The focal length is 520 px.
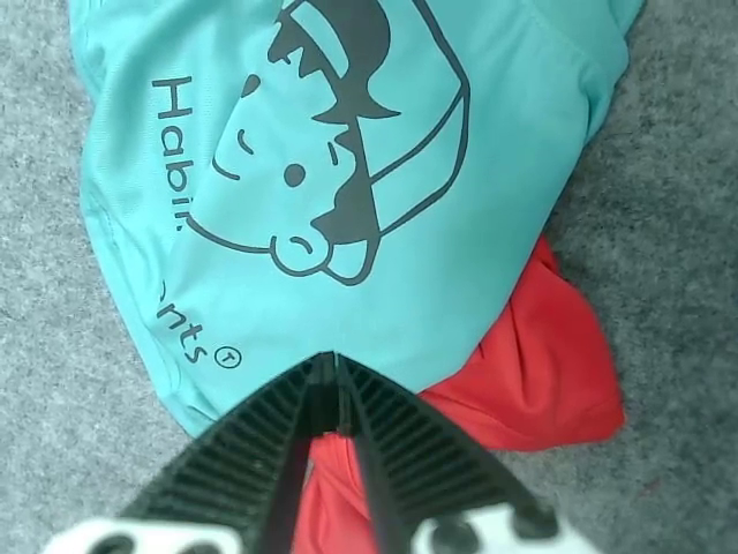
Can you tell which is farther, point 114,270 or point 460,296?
point 114,270

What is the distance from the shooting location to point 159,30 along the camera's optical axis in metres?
0.22

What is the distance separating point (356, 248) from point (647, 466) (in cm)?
17.9

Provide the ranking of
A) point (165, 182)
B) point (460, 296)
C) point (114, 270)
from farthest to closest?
1. point (114, 270)
2. point (165, 182)
3. point (460, 296)

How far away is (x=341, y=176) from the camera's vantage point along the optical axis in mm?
210

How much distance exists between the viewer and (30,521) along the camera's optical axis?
27.6cm

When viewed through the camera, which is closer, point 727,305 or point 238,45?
point 238,45

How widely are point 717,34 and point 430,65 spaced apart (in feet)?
0.44

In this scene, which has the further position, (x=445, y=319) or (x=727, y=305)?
(x=727, y=305)

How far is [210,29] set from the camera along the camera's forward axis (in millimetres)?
218

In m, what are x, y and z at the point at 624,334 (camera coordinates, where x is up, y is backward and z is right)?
(-0.026, -0.247, 0.122)

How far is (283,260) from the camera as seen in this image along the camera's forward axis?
217mm

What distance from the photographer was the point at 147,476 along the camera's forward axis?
27.0cm

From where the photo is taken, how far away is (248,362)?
22.6cm

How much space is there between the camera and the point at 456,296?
8.07 inches

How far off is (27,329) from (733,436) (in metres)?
0.35

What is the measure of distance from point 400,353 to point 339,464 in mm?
58

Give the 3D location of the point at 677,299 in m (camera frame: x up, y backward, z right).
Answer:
(-0.010, -0.244, 0.145)

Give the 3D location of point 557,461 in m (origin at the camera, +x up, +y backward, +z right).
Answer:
(-0.089, -0.256, 0.093)

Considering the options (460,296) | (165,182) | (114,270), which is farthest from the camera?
(114,270)

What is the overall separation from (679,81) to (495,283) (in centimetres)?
13.1

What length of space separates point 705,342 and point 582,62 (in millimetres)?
142

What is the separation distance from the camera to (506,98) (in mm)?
212
